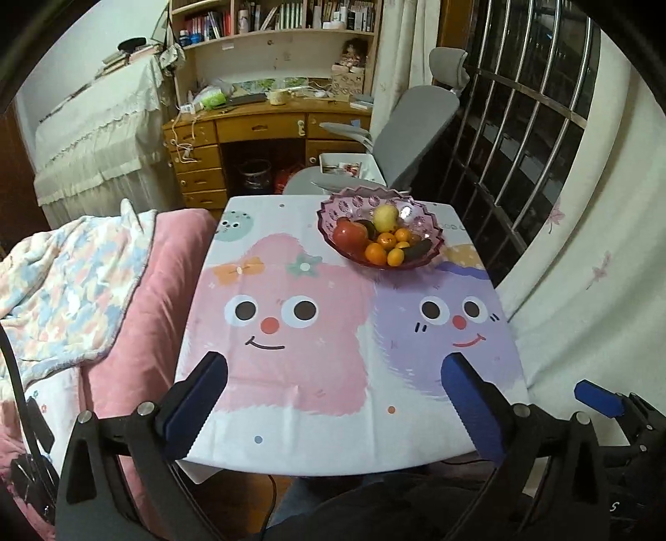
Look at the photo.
(1) Which has more distance from the camera: pixel (130, 366) or pixel (165, 299)?
A: pixel (165, 299) B: pixel (130, 366)
Solution: A: pixel (165, 299)
(2) Please report the distance between the lens and pixel (531, 180).
A: 48.4 cm B: 85.6 cm
Solution: A: 48.4 cm
(3) Which one's nearer, pixel (157, 290) or pixel (431, 158)?
A: pixel (431, 158) B: pixel (157, 290)
Solution: B: pixel (157, 290)
(4) Can you tell how far pixel (485, 258) is from the camera?
A: 72.0 cm B: 134.4 cm
Solution: A: 72.0 cm
(5) the depth at pixel (326, 389)?
A: 38.4 cm B: 78.4 cm C: 160.0 cm
Solution: A: 38.4 cm
(6) Estimate how far pixel (531, 180) lies from pixel (165, 299) in the physical scene.
A: 185.8 cm B: 324.6 cm C: 106.3 cm D: 60.8 cm
Solution: C: 106.3 cm
